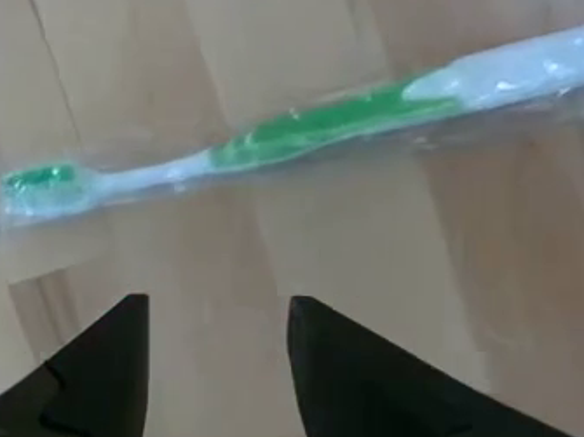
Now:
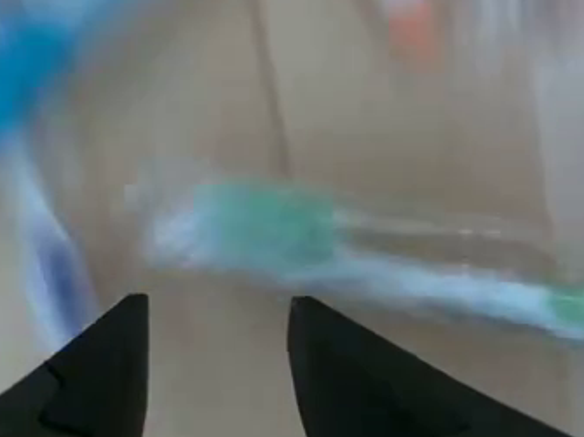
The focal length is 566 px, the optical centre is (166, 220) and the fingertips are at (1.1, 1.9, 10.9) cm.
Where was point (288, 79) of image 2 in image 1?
[44, 6]
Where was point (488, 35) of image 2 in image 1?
out of view
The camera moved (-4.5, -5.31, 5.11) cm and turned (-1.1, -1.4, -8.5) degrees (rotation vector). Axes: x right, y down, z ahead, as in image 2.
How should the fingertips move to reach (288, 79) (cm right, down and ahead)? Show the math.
Same point in image 1: (44, 6)
Lens distortion: small
Without the rotation = (44, 6) rotated by (1.1, 1.4, 8.5) degrees = (91, -20)
Parallax in x = 91 − 288 = -197 px
Pixels from centre = 91 − 166 = -75 px
Depth = (focal length × move right − pixels from centre × move ahead) / parallax = (566 × (-4.5) − (-75) × 5.11) / (-197) = (-2547 − (-383.25)) / (-197) = -2163.75 / (-197) = 11.0 cm
Right of the camera = (x − centre x) × depth / focal length = (288 − 166) × 11.0 / 566 = 2.4 cm
Down from the camera = (y − centre y) × depth / focal length = (79 − 220) × 11.0 / 566 = -2.7 cm
Offset = (right, down, depth) − fingertips = (2.4, -2.7, 11.0) − (1.1, 1.9, 10.9) = (1.3, -4.6, 0.1) cm
Is that point where the fingertips would close? no
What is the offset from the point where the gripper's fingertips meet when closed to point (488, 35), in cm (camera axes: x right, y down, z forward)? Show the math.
Same point in image 1: out of view, so can't triangulate
Estimated depth ≈ 9.9 cm
Right of the camera = (x − centre x) × depth / focal length = (488 − 166) × 9.9 / 566 = 5.6 cm
Down from the camera = (y − centre y) × depth / focal length = (35 − 220) × 9.9 / 566 = -3.2 cm
Offset = (right, down, depth) − fingertips = (5.6, -3.2, 9.9) − (1.1, 1.9, 10.9) = (4.5, -5.1, -1.0) cm
Is that point where the fingertips would close? no
